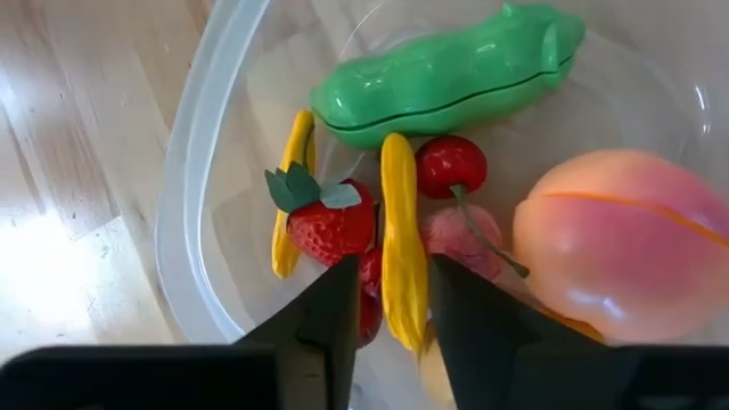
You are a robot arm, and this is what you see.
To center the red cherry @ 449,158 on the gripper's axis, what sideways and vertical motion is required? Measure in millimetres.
Right 15 mm, then up 31 mm
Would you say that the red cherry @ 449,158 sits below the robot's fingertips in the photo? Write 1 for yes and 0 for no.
0
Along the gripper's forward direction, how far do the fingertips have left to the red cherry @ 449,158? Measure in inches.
0.6 in
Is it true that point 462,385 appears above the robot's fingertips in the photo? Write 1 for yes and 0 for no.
0
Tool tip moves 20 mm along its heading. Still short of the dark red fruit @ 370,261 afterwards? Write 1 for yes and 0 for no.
0
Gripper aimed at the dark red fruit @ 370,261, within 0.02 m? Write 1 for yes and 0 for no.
1
